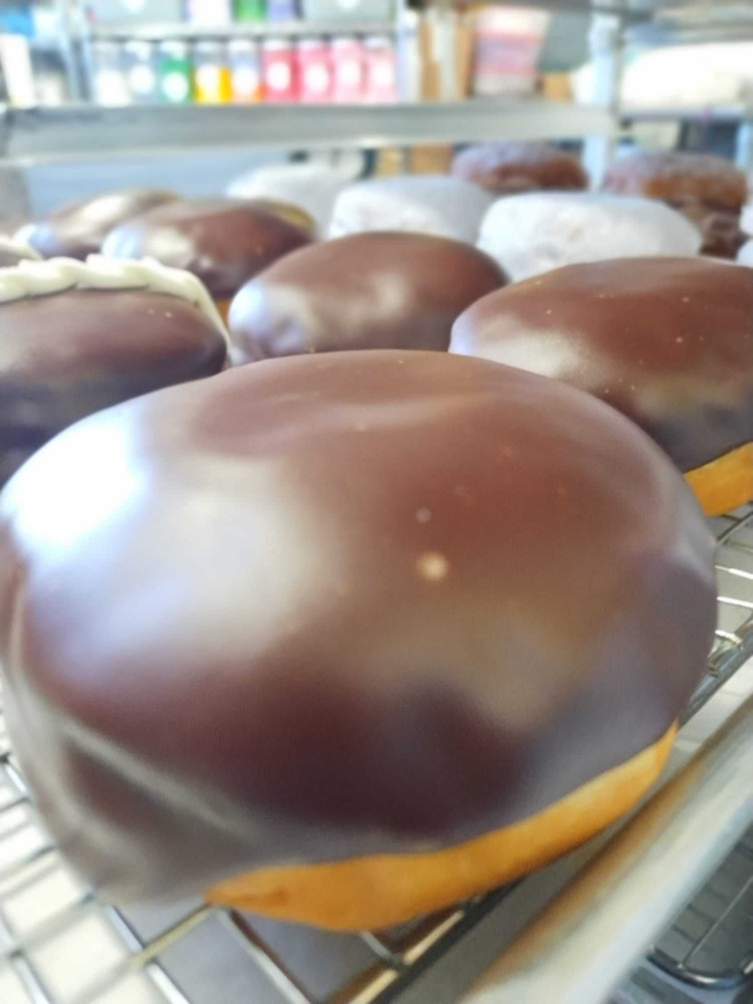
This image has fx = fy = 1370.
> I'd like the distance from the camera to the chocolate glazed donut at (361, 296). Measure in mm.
Roughly 465 mm.
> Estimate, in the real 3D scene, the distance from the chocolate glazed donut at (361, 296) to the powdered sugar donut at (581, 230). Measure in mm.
Roughly 125 mm.
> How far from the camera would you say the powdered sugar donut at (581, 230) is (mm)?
Roughly 546 mm.
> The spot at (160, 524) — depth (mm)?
Roughly 306 mm.
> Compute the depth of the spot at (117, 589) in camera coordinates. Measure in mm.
Roughly 302 mm.
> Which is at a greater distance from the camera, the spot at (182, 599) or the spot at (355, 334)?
The spot at (355, 334).
